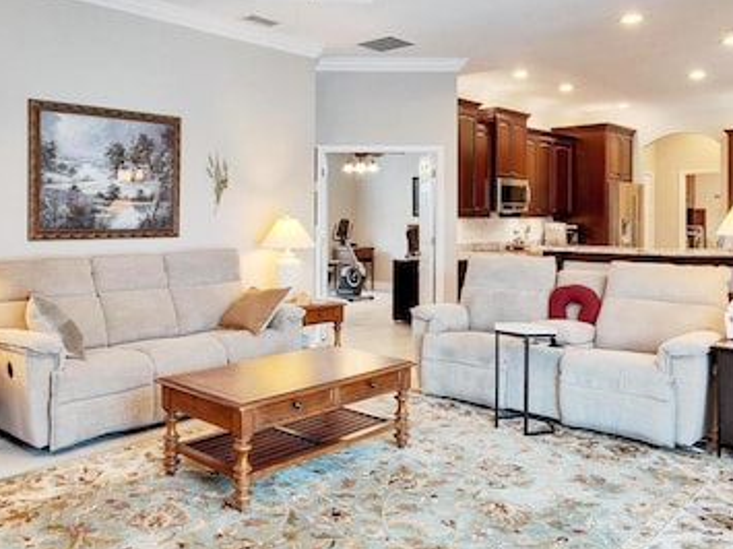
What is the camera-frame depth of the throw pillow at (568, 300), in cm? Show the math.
Opposite edges: (548, 304), (601, 304)
Real size across the line of sight ≈ 36.5 cm
Size in the image = 601 − 548 = 53 px
Focal length ≈ 740 px
Distance from the camera = focal length × real size ÷ size in the image = 740 × 36.5 ÷ 53 = 509.6 cm
